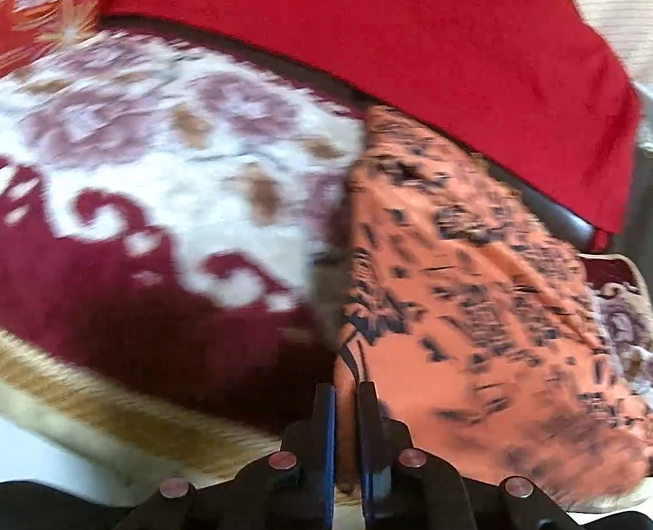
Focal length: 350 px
<question>If you measured from the camera, would pixel column 327, row 458 or the plain red cloth at column 397, row 29 be closer?</question>
<answer>Pixel column 327, row 458.</answer>
<question>which one closer to camera, pixel column 588, row 305 or pixel column 444, row 302?</question>
<answer>Pixel column 444, row 302.</answer>
<question>Farther one, pixel column 375, row 317 or pixel column 390, row 443?</question>
<answer>Pixel column 375, row 317.</answer>
<question>Tell me how far into the scene pixel column 565, row 324 sits, measured from the camera. Use inches. No need to be exact.</question>
<answer>14 inches.</answer>
